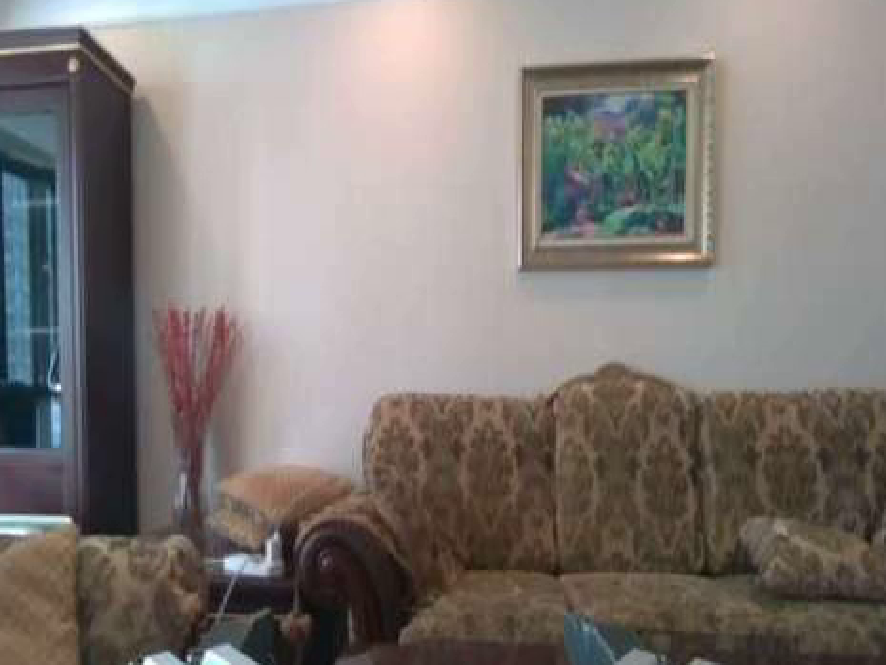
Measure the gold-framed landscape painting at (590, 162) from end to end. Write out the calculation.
Real size ≈ 80.5 cm
Endpoints: (523, 162), (713, 162)
Apparent size = 713 − 523 = 190 px
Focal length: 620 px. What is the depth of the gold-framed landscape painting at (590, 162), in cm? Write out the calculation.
Depth = focal length × real size / apparent size = 620 × 80.5 / 190 = 262.7 cm
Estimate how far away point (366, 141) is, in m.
2.839
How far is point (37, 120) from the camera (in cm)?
258.1
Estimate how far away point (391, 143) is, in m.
2.825
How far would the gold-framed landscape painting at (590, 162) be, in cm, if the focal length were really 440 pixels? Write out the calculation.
Depth = focal length × real size / apparent size = 440 × 80.5 / 190 = 186.4 cm
